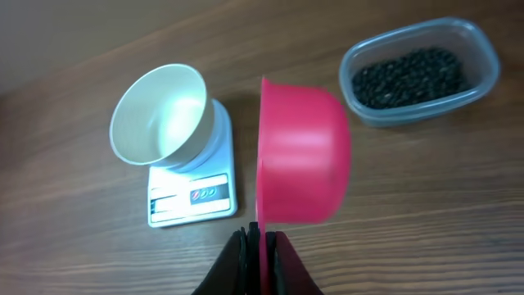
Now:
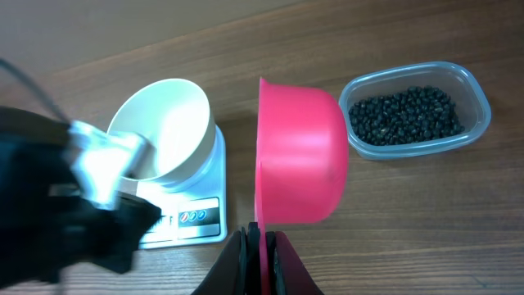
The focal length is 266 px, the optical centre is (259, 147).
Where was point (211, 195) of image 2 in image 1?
[220, 172]
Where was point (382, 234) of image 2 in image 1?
[390, 199]
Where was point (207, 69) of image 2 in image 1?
[209, 51]
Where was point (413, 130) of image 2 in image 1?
[418, 93]
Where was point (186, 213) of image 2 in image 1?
[197, 191]
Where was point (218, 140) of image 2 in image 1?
[222, 120]
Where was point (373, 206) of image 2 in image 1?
[380, 172]
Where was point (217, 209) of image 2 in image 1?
[226, 185]
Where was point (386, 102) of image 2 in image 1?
[390, 66]
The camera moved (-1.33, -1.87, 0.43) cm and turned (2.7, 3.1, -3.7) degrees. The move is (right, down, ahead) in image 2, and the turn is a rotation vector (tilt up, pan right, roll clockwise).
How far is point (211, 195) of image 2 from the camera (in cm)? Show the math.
Match in image 1: (220, 172)
Lens distortion: small
Corrected for the turn = (220, 172) rotated by (-2.7, -3.1, 3.7) degrees = (203, 182)
Shift in y = 182 − 195 = -13 px
Pixels from centre = 182 − 147 = 35 px
Depth = (focal length × move down − pixels from centre × move ahead) / shift = (266 × (-1.87) − 35 × 0.43) / (-13) = (-497.42 − 15.05) / (-13) = -512.47 / (-13) = 39.4 cm
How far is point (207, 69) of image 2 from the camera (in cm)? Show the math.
Match in image 1: (209, 51)
Lens distortion: small
Corrected for the turn = (209, 51) rotated by (-2.7, -3.1, 3.7) degrees = (201, 61)
Shift in y = 61 − 69 = -8 px, too small to triangulate
Estimated depth ≈ 55.1 cm
